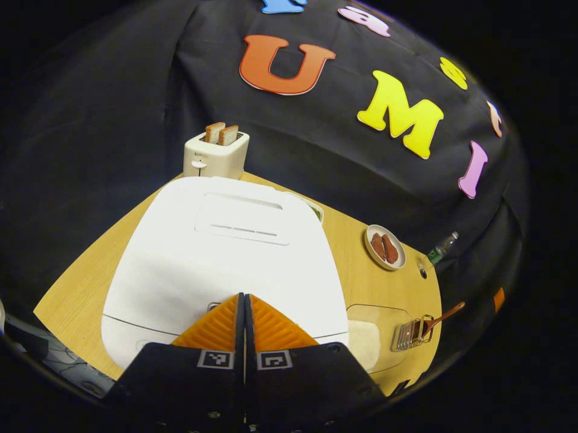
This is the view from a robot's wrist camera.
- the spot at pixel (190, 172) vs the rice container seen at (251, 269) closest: rice container seen at (251, 269)
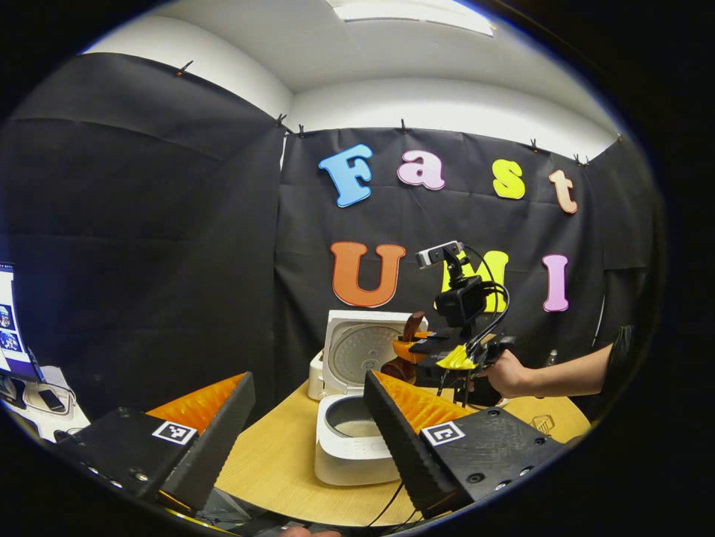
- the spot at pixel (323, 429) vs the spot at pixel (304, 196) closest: spot at pixel (323, 429)
